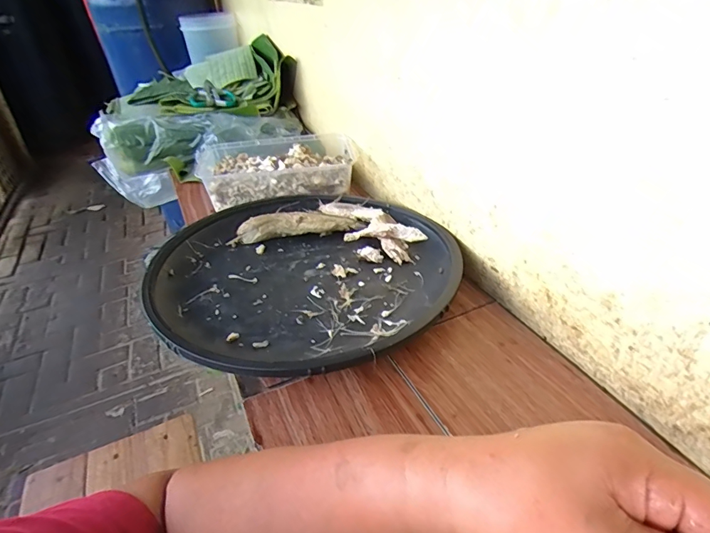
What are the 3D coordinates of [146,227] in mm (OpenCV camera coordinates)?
(-1057, -196, 2194)

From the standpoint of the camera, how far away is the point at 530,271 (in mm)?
457

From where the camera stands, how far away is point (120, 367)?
1477 millimetres

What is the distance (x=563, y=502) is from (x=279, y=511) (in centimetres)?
15.0

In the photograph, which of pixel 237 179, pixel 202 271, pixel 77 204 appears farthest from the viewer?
pixel 77 204

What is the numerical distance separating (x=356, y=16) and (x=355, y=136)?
186mm

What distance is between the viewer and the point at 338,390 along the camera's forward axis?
41.8cm

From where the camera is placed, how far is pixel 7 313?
1.71 meters

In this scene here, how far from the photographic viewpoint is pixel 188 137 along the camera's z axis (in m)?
0.90

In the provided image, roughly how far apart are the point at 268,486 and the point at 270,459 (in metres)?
0.02

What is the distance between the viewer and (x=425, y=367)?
440 millimetres

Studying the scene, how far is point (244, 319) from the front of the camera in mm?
473

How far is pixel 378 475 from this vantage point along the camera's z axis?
0.696 ft

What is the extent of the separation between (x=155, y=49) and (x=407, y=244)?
3.726ft

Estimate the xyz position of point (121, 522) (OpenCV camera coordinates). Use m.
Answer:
(-0.146, 0.159, 0.269)

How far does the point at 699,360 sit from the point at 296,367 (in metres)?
0.32

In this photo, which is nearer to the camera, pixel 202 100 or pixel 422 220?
pixel 422 220

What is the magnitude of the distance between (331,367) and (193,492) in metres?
0.15

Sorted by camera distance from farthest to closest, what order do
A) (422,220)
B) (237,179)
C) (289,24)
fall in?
1. (289,24)
2. (237,179)
3. (422,220)

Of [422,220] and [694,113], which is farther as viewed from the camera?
[422,220]

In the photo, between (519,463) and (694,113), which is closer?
(519,463)

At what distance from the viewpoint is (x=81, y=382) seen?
1447mm

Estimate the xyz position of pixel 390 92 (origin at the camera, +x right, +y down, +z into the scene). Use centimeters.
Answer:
(5.1, -25.4, 62.9)
